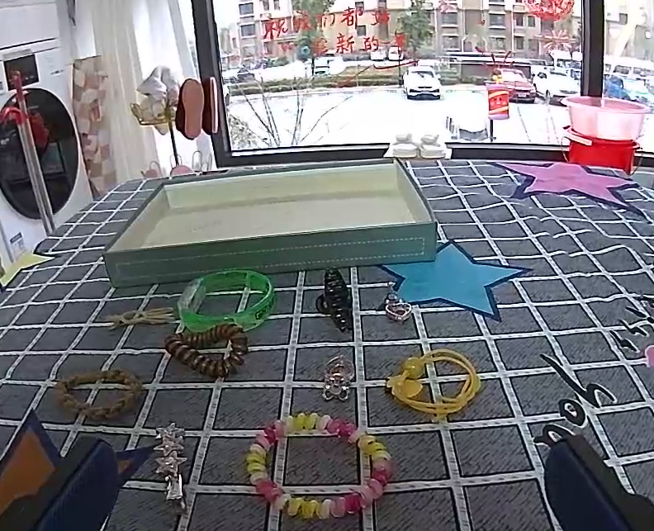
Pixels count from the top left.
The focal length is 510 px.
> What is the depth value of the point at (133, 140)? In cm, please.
206.1 cm.
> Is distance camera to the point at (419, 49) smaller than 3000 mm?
Yes.
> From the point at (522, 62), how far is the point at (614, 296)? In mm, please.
2031 mm.
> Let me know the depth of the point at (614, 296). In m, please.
0.350 m.
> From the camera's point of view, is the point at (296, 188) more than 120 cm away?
No.
